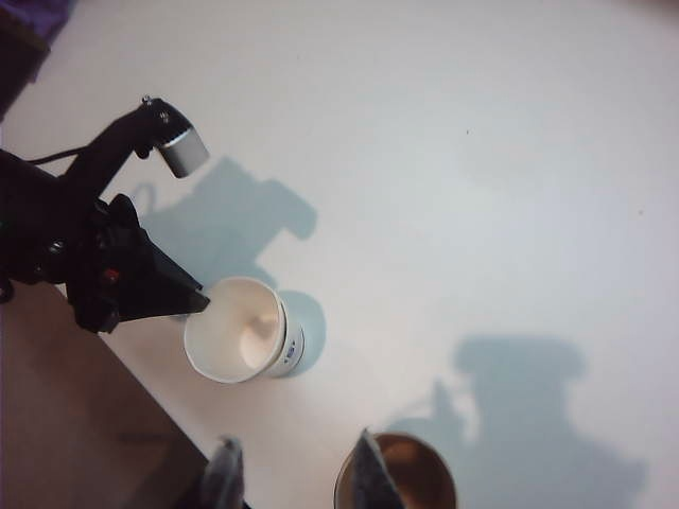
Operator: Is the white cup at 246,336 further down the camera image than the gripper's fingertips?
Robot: no
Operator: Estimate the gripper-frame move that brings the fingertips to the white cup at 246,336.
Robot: 0.083 meters left, 0.201 meters down and 0.257 meters forward
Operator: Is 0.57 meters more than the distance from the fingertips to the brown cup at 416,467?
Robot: yes
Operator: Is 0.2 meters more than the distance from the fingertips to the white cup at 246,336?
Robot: no
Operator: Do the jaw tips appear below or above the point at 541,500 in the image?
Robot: above
